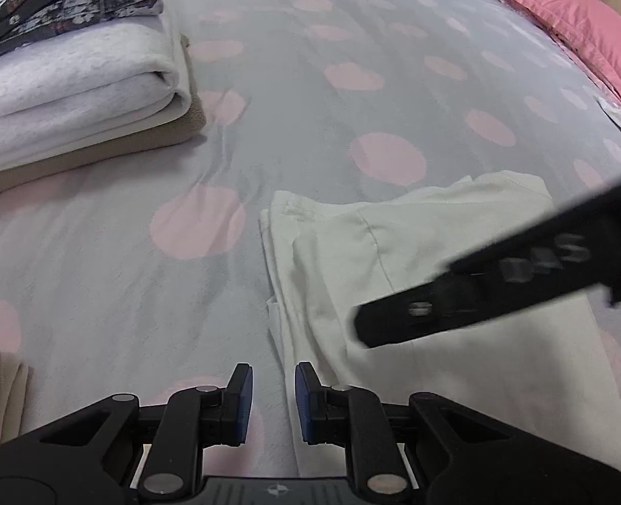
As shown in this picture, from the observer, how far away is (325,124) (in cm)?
36.3

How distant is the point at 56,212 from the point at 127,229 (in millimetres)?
72

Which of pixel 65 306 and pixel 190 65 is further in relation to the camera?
pixel 190 65

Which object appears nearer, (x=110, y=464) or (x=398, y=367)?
(x=110, y=464)

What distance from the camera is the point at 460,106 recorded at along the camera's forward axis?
439 mm

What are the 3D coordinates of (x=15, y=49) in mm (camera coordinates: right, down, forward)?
(-204, -154, 185)

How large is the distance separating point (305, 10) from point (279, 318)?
0.573 meters

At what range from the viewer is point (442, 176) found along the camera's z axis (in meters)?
0.344

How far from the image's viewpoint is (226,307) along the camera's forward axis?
0.237 m

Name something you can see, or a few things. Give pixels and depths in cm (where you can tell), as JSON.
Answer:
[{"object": "white garment", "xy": [418, 268], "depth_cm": 22.2}, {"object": "pink pillow", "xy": [580, 27]}]

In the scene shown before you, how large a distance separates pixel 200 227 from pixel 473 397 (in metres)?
0.214

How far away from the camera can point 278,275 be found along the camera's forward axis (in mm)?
237

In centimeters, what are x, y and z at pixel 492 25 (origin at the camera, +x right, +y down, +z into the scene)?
(46.0, -57.1, 75.4)

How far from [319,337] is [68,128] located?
0.228 metres

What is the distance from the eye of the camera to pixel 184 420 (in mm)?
79

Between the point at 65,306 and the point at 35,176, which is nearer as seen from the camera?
the point at 65,306

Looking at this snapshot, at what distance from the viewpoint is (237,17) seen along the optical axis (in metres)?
0.525

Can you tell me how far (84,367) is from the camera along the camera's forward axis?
0.651ft
